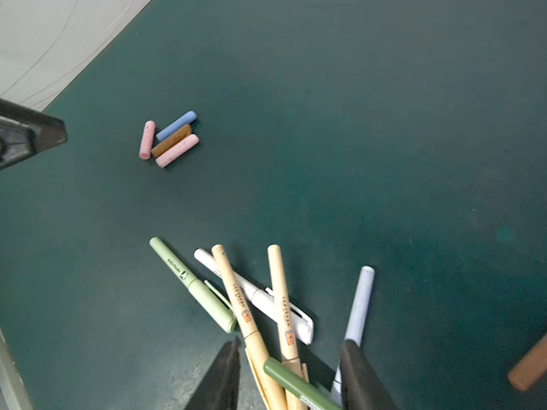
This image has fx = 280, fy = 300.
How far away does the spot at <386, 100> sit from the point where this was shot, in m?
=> Estimated at 0.295 m.
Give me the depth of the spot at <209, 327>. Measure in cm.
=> I'd estimate 25.6 cm.
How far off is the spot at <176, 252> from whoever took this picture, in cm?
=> It's roughly 30.5 cm from the lens.
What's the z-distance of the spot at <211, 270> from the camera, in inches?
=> I'd say 10.9 in.
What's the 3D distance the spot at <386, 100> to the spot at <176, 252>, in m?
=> Just about 0.272 m.
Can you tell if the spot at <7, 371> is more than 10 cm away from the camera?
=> Yep.
